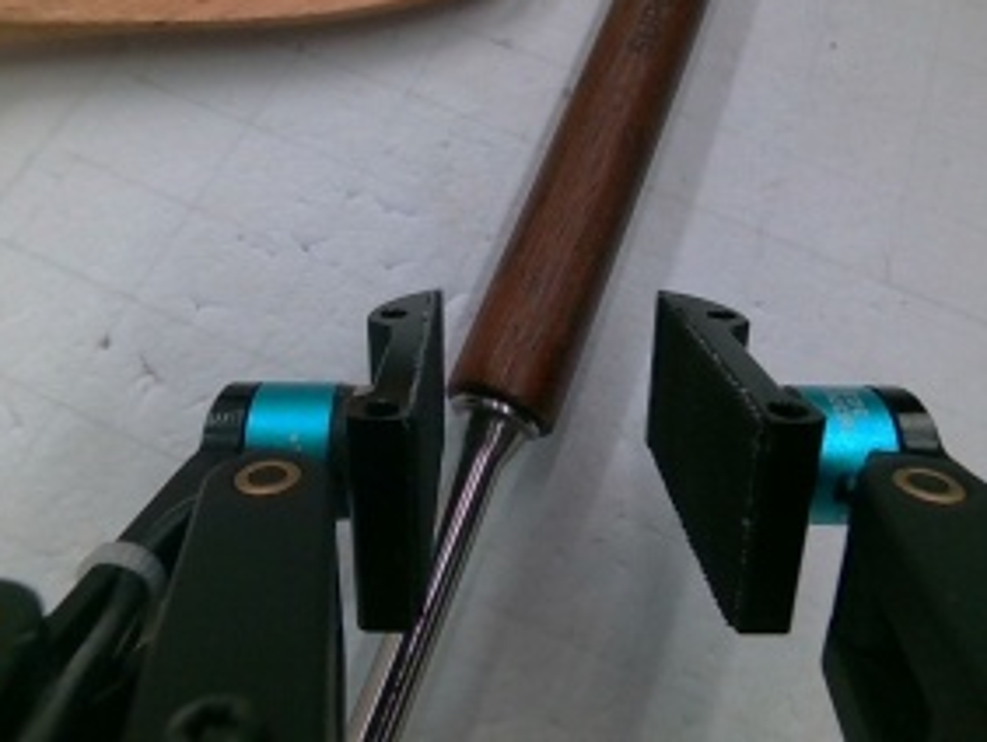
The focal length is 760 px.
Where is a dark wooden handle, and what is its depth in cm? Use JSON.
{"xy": [523, 344], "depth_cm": 9.6}
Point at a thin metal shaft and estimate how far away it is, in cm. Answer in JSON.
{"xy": [498, 428], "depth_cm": 9.7}
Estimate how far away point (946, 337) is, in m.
0.133
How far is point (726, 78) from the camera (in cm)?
15.2
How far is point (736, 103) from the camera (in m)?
0.150
